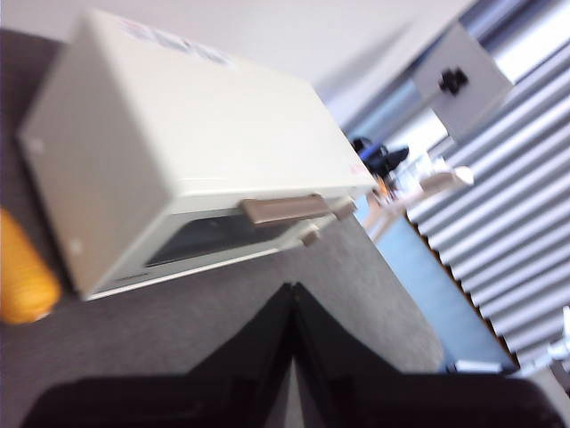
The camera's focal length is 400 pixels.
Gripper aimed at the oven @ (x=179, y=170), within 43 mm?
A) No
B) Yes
A)
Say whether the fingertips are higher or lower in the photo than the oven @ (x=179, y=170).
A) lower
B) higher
A)
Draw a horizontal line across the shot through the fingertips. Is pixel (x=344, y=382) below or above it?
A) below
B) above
A)
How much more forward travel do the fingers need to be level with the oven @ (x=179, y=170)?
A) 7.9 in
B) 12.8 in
A)
